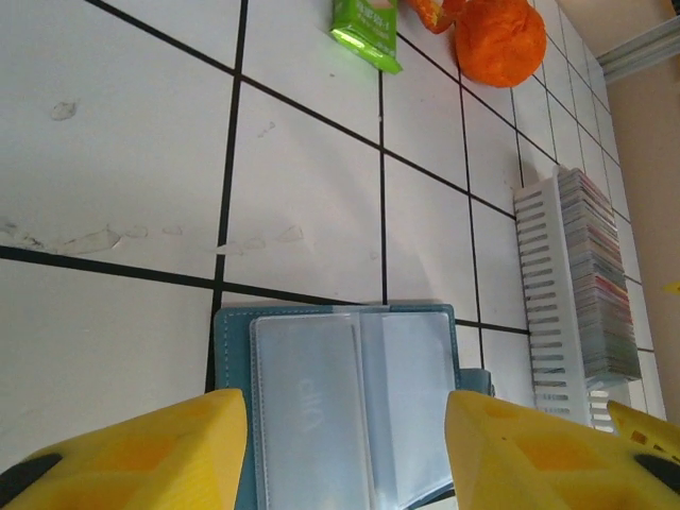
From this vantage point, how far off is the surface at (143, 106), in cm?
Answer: Maybe 16.2 centimeters.
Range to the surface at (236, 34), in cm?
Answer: Maybe 19.9 centimeters.
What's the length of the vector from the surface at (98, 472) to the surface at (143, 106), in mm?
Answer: They're about 141 millimeters apart.
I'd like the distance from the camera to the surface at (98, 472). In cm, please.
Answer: It's 6.0 centimeters away.
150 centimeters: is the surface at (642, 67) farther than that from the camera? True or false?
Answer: False.
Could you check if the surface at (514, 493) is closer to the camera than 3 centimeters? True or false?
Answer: False.
